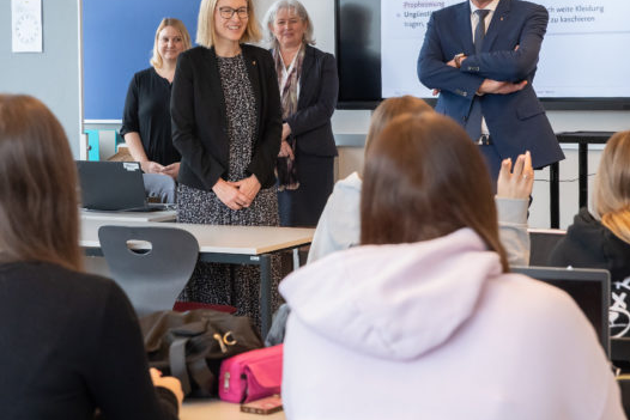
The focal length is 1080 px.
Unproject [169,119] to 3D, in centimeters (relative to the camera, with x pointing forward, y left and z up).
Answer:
(573, 77, 48)

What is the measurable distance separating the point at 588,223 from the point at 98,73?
5327mm

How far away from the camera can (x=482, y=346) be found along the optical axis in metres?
1.25

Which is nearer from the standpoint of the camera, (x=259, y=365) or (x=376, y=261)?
(x=376, y=261)

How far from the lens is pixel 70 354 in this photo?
1609 millimetres

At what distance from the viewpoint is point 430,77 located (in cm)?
429

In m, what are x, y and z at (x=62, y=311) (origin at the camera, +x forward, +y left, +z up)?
(1.61, 0.37, -0.15)

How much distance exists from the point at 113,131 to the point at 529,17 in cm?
363

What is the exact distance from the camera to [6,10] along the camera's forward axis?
673cm

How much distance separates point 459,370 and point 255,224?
3.20m

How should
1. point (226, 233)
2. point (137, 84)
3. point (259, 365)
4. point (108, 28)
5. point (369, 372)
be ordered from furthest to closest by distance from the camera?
point (108, 28)
point (137, 84)
point (226, 233)
point (259, 365)
point (369, 372)

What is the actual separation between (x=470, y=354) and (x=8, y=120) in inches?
32.5

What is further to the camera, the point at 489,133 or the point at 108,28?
the point at 108,28

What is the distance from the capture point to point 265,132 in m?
4.45

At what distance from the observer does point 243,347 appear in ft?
7.32

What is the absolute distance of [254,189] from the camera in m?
4.35

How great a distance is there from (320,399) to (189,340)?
879mm

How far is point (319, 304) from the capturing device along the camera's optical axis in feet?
4.29

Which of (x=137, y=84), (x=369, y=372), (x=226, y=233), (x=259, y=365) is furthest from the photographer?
(x=137, y=84)

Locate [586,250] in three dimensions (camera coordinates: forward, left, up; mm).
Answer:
(2445, -614, -92)

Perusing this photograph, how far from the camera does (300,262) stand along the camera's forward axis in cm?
381

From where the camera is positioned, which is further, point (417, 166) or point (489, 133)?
point (489, 133)

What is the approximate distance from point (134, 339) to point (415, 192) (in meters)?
0.55
